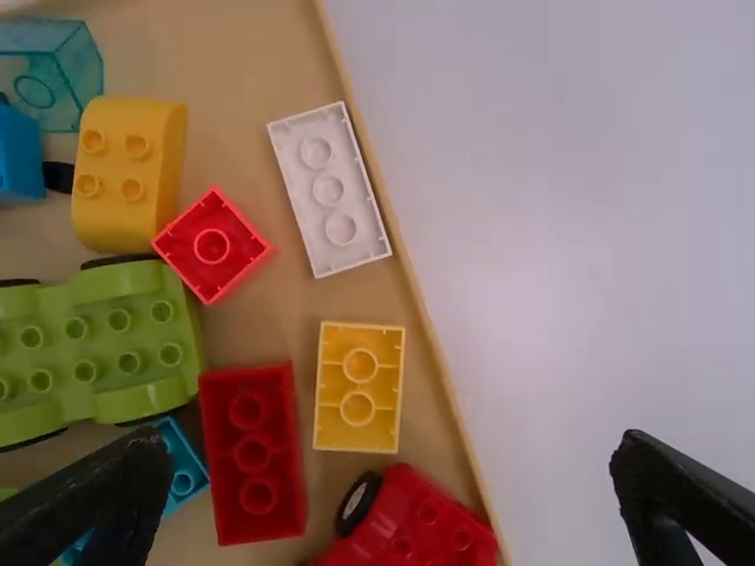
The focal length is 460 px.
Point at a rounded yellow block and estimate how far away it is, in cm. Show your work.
Pixel: (127, 173)
Edge pixels: (120, 252), (136, 97)
Span in pixels = √((136 - 120)² + (252 - 97)²) = 156 px
Real span ≈ 6.0 cm
Distance from the camera = focal length × real span / span in pixels = 460 × 6.0 / 156 = 17.7 cm
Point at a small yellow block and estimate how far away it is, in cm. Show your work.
Pixel: (360, 387)
Edge pixels: (355, 450), (363, 325)
Span in pixels = √((363 - 355)² + (450 - 325)²) = 125 px
Real span ≈ 4.7 cm
Distance from the camera = focal length × real span / span in pixels = 460 × 4.7 / 125 = 17.3 cm
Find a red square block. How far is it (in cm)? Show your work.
Pixel: (214, 247)
Edge pixels: (182, 214), (241, 279)
Span in pixels = √((241 - 182)² + (279 - 214)²) = 88 px
Real span ≈ 3.3 cm
Distance from the camera = focal length × real span / span in pixels = 460 × 3.3 / 88 = 17.2 cm
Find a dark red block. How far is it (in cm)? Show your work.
Pixel: (254, 451)
Edge pixels: (244, 366), (262, 540)
Span in pixels = √((262 - 244)² + (540 - 366)²) = 175 px
Real span ≈ 6.6 cm
Distance from the camera = focal length × real span / span in pixels = 460 × 6.6 / 175 = 17.3 cm
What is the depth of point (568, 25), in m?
0.200
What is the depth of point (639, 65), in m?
0.201
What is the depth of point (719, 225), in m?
0.203
